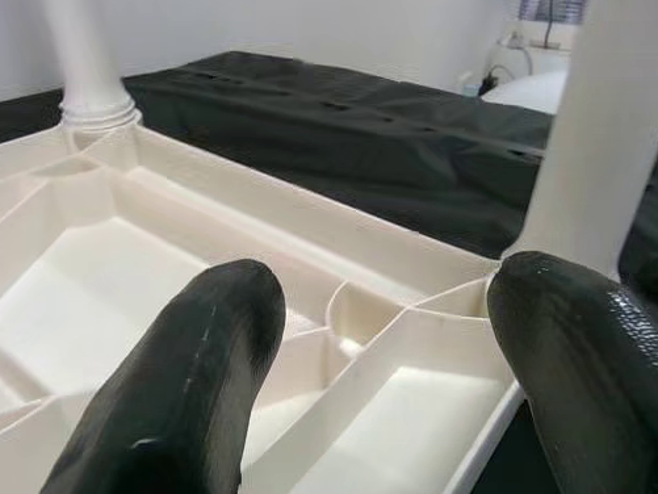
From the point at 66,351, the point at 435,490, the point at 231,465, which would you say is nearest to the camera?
the point at 231,465

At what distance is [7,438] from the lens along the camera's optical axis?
0.163m

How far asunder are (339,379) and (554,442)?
0.124 metres

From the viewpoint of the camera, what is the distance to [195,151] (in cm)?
32.7

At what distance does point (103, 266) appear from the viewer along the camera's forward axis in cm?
29.2

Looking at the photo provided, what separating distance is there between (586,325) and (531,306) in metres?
0.016

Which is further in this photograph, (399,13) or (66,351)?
(399,13)

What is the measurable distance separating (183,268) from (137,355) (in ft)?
0.756

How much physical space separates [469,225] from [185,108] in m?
0.287

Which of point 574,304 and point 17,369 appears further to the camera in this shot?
point 17,369

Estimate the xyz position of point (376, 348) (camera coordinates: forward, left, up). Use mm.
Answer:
(210, -19, -40)

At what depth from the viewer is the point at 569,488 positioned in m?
0.073

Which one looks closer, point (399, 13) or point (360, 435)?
point (360, 435)

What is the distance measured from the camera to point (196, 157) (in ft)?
1.071

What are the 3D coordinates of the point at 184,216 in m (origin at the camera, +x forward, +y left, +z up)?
(0.307, 0.083, 0.018)

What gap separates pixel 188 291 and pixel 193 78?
0.513 m

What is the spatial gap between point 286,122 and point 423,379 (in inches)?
11.84

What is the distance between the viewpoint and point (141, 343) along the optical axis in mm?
71

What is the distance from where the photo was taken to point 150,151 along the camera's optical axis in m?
0.352

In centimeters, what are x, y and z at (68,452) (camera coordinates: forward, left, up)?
(6.1, 3.0, -2.4)

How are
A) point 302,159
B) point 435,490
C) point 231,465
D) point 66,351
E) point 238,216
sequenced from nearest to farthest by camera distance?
1. point 231,465
2. point 435,490
3. point 66,351
4. point 238,216
5. point 302,159

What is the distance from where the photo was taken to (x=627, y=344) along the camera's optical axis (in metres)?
0.063

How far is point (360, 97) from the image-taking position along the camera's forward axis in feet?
1.746
